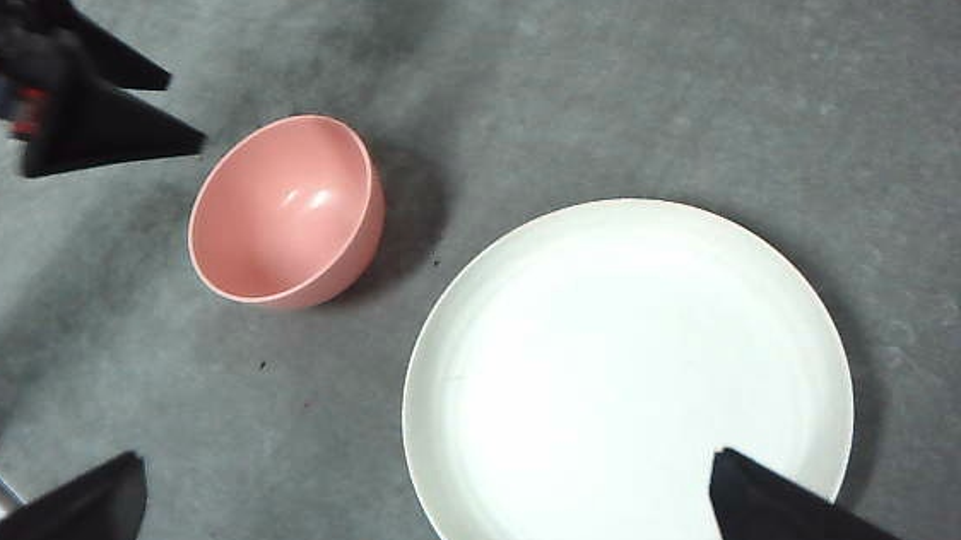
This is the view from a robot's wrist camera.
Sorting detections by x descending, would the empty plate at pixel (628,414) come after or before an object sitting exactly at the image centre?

before

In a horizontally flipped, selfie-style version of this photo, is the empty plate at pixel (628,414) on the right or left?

left

